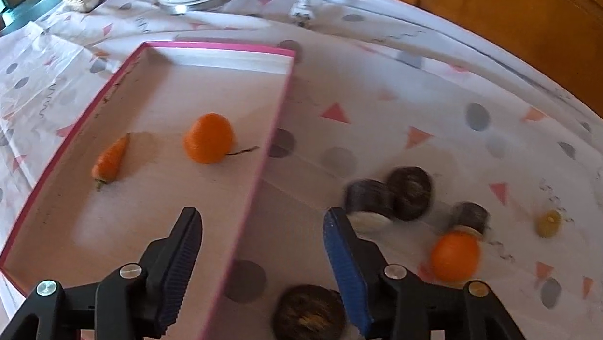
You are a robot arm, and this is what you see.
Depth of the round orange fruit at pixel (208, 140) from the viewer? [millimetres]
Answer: It's roughly 215 millimetres from the lens.
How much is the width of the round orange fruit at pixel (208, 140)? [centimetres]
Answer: I'd say 3.3 centimetres.
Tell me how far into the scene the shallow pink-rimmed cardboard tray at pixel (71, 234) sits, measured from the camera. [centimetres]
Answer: Approximately 20.4 centimetres.
